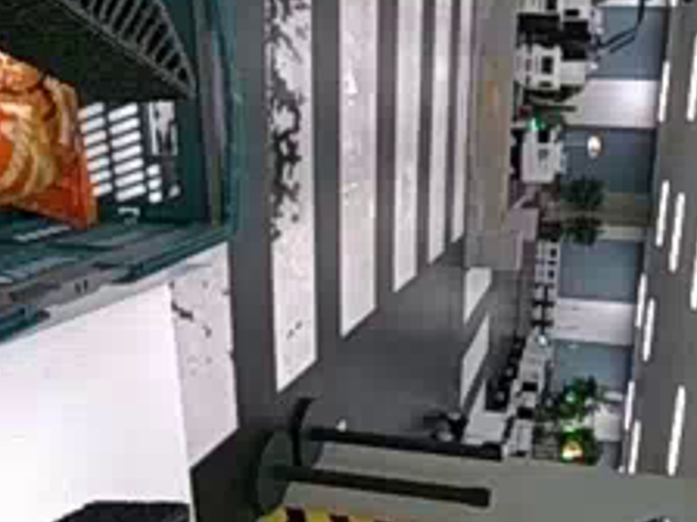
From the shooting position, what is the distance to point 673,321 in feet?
30.448

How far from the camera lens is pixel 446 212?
5.664 metres

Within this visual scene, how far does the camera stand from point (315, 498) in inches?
113.43

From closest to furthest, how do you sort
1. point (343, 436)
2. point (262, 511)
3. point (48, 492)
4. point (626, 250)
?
point (48, 492)
point (262, 511)
point (343, 436)
point (626, 250)

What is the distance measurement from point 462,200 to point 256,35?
408.2 centimetres

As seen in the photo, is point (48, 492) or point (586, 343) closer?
point (48, 492)

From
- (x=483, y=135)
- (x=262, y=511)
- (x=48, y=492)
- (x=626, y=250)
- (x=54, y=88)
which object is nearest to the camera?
(x=54, y=88)

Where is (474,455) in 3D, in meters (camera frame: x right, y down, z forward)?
(0.548, 0.845, 2.840)

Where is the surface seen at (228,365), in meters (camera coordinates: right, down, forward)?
(-0.401, 0.363, 2.391)

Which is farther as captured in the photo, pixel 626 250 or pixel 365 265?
pixel 626 250

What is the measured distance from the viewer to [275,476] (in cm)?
267.5

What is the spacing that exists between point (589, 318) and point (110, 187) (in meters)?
13.547

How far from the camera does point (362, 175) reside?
3.541 meters

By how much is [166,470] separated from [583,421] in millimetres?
10935

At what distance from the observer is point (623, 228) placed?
12640 mm

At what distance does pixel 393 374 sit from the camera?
4.432 m

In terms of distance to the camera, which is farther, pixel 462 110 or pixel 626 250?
pixel 626 250

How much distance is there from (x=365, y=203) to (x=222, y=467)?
1708 mm

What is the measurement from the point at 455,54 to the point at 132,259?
5522 mm

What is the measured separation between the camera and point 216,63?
1.563ft

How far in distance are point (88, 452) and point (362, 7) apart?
3.107 m

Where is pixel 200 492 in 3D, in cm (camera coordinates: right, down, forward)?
(-47.7, 76.6, 226.8)

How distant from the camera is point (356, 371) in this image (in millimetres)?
3722
